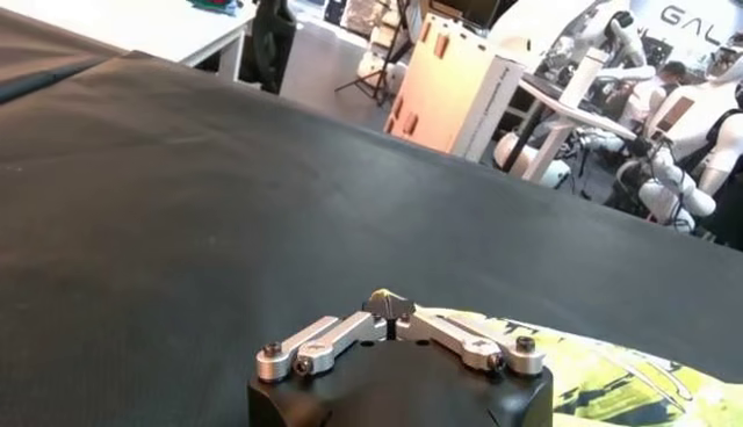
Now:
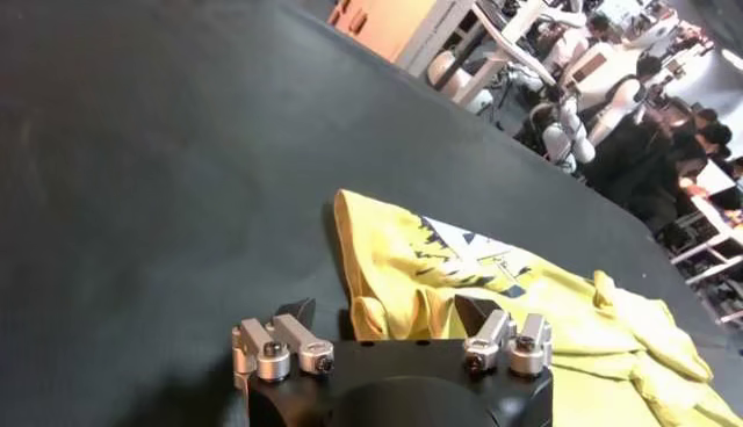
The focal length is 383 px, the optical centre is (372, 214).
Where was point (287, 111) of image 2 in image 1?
[299, 217]
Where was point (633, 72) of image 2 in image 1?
[734, 106]
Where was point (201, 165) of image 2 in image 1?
[175, 295]
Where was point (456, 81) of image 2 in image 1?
[525, 159]
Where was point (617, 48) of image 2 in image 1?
[703, 87]
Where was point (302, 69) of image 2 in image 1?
[322, 170]
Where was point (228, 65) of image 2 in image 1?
[234, 180]
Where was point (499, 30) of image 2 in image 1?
[556, 99]
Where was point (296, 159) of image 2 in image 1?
[304, 270]
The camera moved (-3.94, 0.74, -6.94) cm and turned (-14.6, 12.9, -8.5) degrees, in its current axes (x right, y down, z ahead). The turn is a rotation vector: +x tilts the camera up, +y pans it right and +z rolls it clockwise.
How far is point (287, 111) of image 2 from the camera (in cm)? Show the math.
In image 1: (299, 217)
Lens distortion: small
Corrected for the turn = (299, 217) rotated by (14.6, -12.9, 8.5) degrees = (207, 95)
Shift in x = 207 - 287 = -80 px
Pixels from centre = 207 - 372 = -165 px
Depth = (focal length * move right - pixels from centre * move ahead) / shift = (383 * (-3.94) - (-165) * (-6.94)) / (-80) = (-1509.02 - 1145.1) / (-80) = -2654.12 / (-80) = 33.2 cm
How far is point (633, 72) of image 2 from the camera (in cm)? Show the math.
In image 1: (734, 106)
Lens distortion: small
Corrected for the turn = (734, 106) rotated by (14.6, -12.9, 8.5) degrees = (635, 66)
Shift in y = 66 - 72 = -6 px, too small to triangulate
Depth: about 187.1 cm
